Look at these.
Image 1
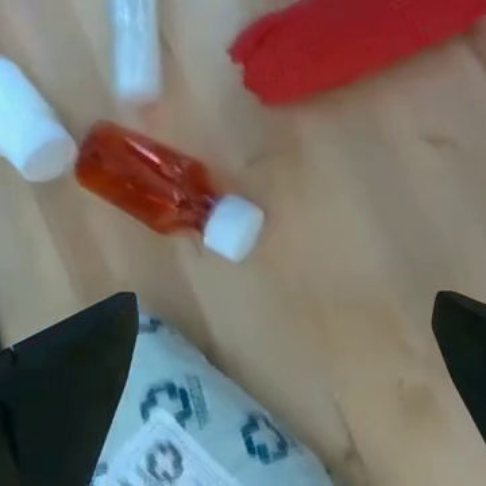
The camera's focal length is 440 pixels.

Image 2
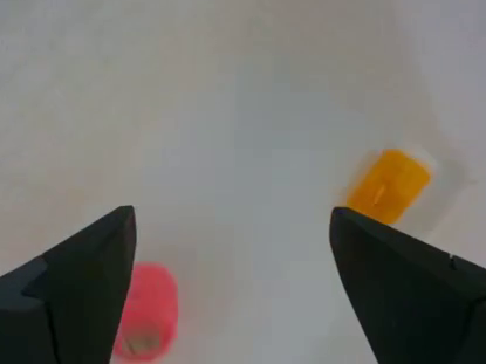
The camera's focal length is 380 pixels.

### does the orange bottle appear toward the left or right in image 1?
left

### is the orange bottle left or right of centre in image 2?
right

